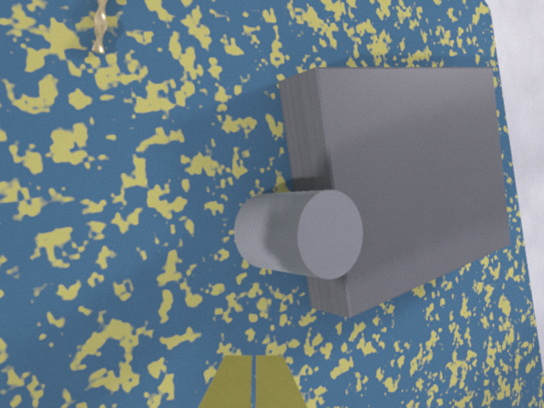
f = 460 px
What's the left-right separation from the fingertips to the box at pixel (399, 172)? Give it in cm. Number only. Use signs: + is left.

-6.3

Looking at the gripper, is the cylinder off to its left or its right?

right

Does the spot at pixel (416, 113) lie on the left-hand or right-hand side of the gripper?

right

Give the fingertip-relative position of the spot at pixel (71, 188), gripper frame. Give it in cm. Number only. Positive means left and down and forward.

(5.8, -2.8, 5.1)

